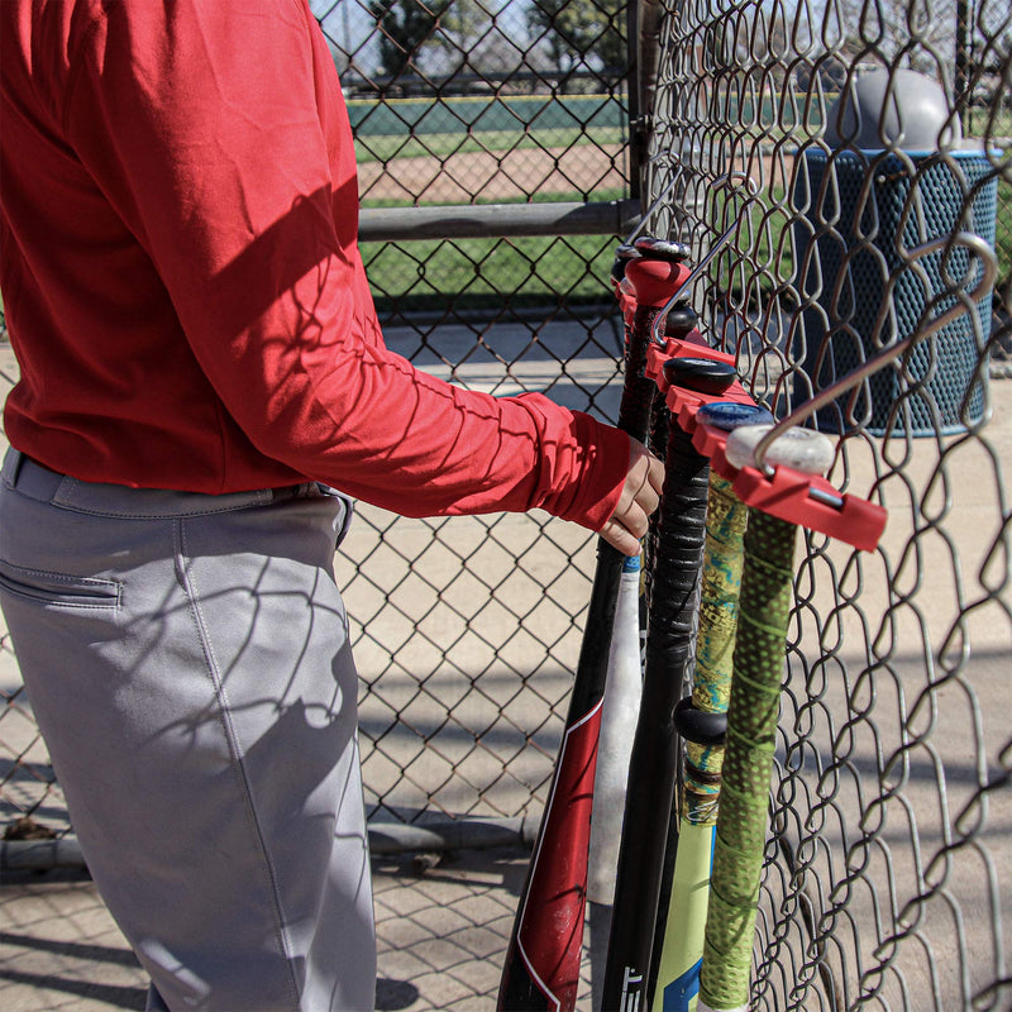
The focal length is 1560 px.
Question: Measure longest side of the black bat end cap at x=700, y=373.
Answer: ~53 millimetres

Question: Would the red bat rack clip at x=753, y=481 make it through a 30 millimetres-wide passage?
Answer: No

